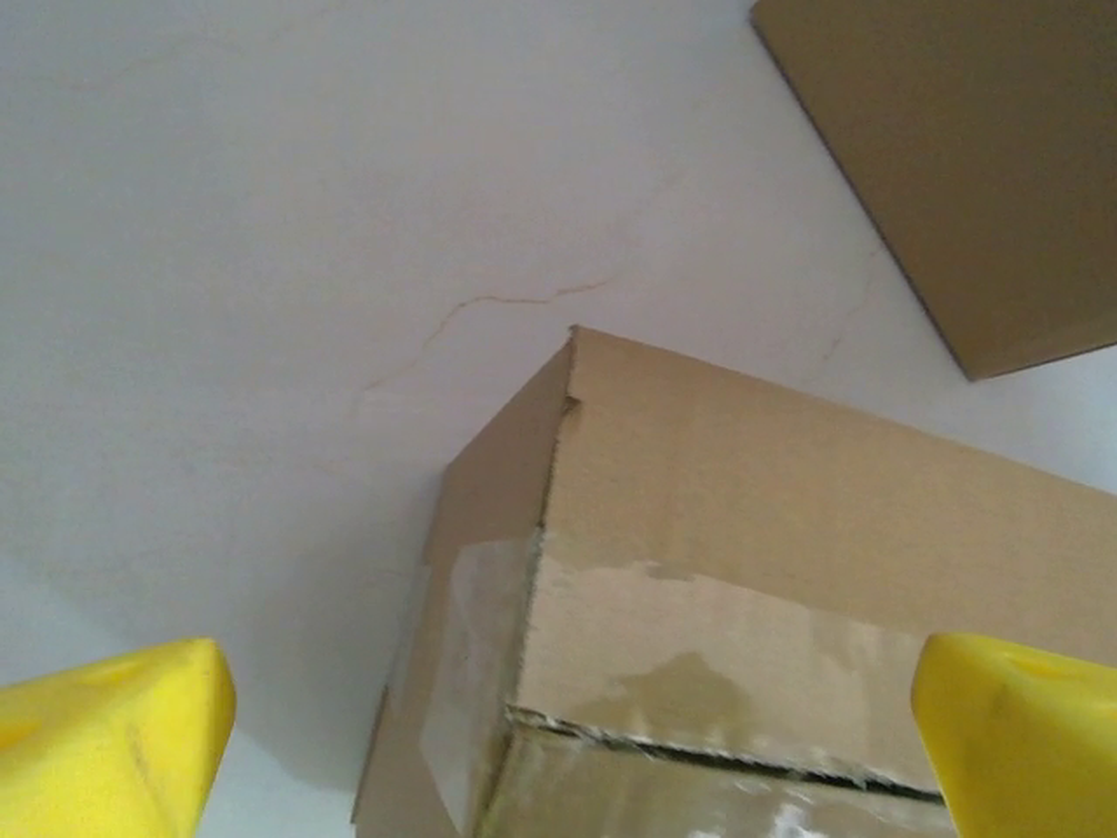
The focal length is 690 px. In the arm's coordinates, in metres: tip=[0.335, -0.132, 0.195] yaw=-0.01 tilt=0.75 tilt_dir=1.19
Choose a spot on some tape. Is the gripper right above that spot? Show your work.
Tape: pixel (698, 699)
Where the gripper would land: (547, 665)
Error right in the picture: about 0.027 m
Error up in the picture: about -0.007 m
Picture right, in the arm's axes = (cos(yaw), sin(yaw)) = (cos(-0.01), sin(-0.01)) = (1.000, -0.010)
Picture up, in the arm's axes = (-sin(yaw), cos(yaw)) = (0.010, 1.000)
Move = error right * picture right + error up * picture up = 0.027 * (1.000, -0.010) + (-0.007) * (0.010, 1.000) = (0.027, -0.007) m
Target = tip + move = (0.335, -0.132) + (0.027, -0.007) = (0.362, -0.139) m
Length of the move = sqrt(0.027^2 + (-0.007)^2) = 0.028 m
Lined up (within 0.02 m)? 0.028 >= 0.02, so no
